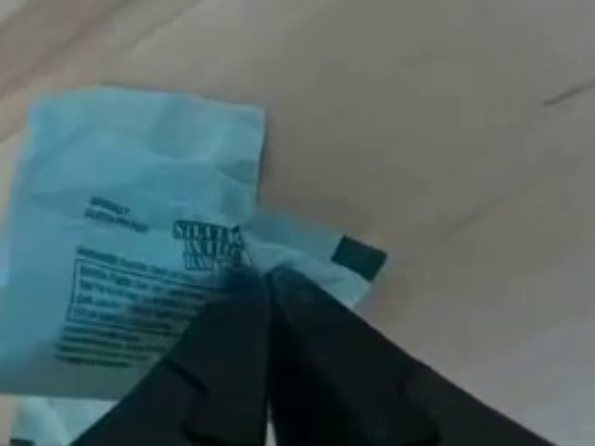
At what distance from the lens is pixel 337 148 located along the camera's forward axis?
9.8 centimetres

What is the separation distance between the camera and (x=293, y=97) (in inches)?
3.77

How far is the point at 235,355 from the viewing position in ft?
0.25

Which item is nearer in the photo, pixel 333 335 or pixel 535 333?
pixel 333 335

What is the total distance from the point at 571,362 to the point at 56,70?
80 mm

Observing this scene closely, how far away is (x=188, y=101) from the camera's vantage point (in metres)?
0.10

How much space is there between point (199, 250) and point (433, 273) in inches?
1.25

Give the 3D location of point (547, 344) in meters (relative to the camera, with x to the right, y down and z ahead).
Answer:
(0.032, 0.016, 0.104)

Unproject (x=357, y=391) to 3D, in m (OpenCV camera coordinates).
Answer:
(0.005, 0.016, 0.070)

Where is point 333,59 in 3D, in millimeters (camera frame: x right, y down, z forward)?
(4, -21, 94)

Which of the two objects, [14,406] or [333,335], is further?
[14,406]

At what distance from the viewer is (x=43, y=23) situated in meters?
0.09

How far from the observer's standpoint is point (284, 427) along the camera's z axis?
93 millimetres

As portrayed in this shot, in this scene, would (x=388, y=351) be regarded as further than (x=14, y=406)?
No

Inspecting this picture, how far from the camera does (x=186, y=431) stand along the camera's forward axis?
0.06 m

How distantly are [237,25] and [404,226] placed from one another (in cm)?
3.5

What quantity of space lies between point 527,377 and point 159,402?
0.06 meters

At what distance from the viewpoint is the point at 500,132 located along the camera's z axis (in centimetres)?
9.6

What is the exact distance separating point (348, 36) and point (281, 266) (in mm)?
32

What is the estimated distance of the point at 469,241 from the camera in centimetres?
10.1
